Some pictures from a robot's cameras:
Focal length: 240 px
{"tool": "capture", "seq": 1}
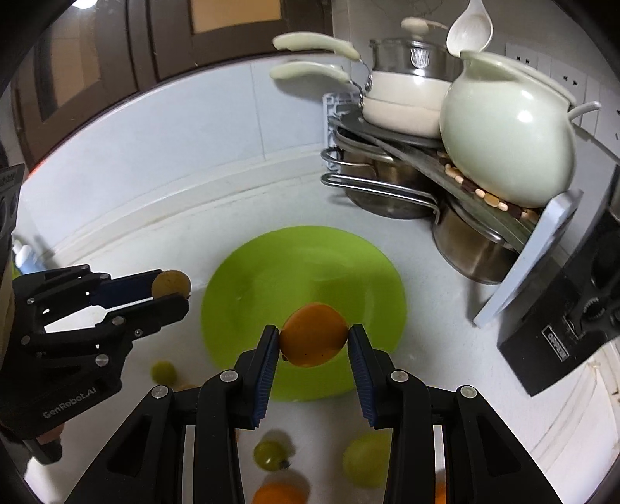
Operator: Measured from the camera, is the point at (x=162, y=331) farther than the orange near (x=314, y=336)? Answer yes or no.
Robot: Yes
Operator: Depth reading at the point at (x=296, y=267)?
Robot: Approximately 29.6 centimetres
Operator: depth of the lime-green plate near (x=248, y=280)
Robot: Approximately 28.3 centimetres
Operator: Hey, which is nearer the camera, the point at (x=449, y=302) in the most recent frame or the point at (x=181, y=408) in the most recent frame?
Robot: The point at (x=181, y=408) in the most recent frame
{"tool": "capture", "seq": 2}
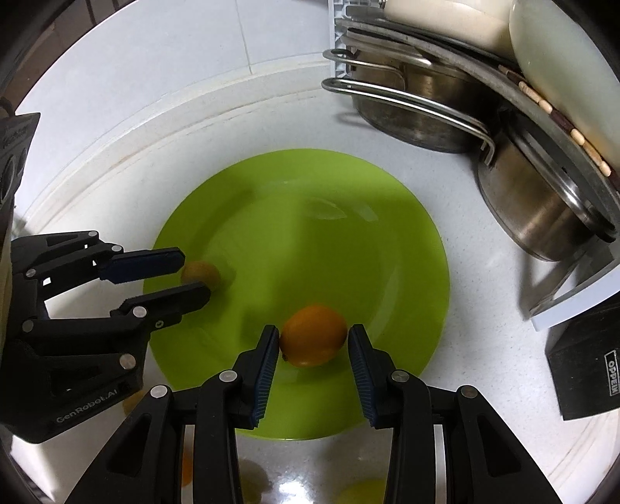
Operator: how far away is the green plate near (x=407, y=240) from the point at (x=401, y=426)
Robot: Approximately 13.0 centimetres
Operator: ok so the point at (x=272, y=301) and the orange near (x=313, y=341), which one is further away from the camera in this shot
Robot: The point at (x=272, y=301)
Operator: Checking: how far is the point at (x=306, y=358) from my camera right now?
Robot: Approximately 11.4 centimetres
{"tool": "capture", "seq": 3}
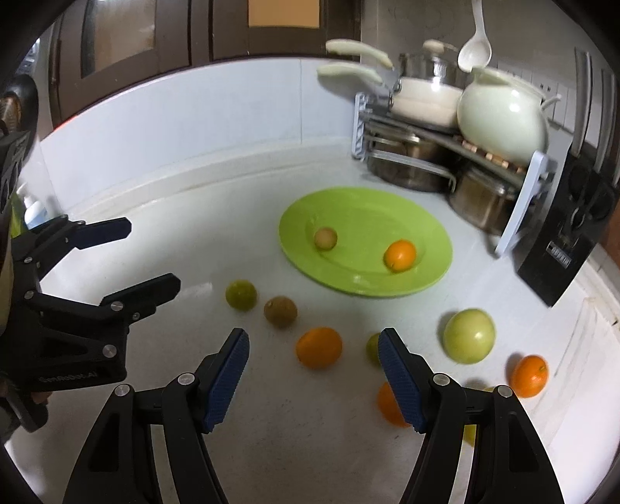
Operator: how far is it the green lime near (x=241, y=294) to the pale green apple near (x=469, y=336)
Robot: Approximately 20.1 centimetres
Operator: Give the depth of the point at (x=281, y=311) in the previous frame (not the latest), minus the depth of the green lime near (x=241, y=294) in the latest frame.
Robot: -5.7 centimetres
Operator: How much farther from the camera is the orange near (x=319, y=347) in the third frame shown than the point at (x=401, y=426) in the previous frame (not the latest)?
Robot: 11.6 centimetres
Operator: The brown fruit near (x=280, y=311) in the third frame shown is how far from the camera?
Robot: Approximately 19.7 centimetres
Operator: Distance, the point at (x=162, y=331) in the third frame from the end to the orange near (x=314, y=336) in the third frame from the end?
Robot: Approximately 23.3 centimetres
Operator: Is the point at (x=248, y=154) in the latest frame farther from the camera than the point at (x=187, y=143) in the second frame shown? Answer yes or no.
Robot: Yes
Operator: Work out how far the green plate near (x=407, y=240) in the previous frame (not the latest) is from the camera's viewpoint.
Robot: Approximately 15.9 centimetres
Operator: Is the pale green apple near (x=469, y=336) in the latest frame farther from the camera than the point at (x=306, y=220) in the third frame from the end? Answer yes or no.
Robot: No
